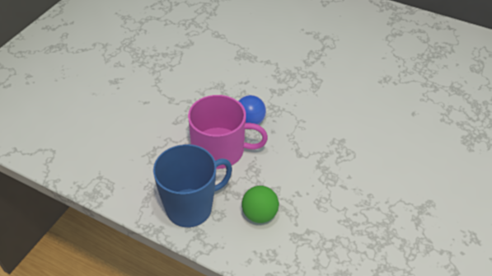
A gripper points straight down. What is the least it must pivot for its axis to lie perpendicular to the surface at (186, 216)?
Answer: ~84 degrees
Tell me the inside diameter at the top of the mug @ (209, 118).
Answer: ~3.5in
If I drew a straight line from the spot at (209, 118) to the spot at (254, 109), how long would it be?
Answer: ~3.1in
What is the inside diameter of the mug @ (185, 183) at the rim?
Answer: ~3.4in
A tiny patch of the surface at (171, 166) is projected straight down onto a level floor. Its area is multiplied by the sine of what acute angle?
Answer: ~4 degrees
